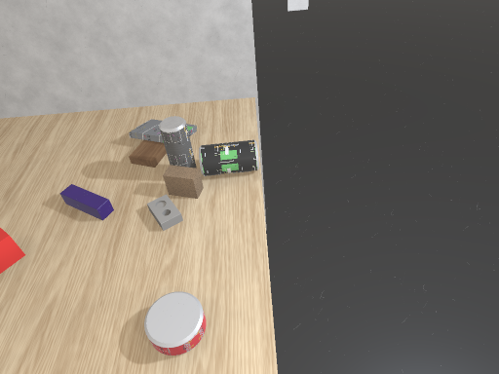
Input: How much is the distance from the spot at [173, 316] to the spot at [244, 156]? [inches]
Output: approximately 13.7 in
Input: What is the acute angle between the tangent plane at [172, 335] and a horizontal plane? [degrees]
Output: approximately 0°
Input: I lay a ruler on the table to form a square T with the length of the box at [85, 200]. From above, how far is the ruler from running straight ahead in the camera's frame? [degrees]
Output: approximately 29°
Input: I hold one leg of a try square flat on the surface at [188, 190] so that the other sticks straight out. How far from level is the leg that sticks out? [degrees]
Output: approximately 0°
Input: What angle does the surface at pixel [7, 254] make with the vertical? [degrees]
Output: approximately 0°
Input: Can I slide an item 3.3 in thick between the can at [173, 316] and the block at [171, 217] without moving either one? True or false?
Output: true
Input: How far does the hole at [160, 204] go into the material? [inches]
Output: approximately 0.2 in
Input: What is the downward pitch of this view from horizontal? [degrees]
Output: approximately 43°
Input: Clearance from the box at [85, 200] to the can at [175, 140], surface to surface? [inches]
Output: approximately 5.5 in
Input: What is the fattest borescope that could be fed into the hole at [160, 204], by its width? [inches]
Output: approximately 0.8 in
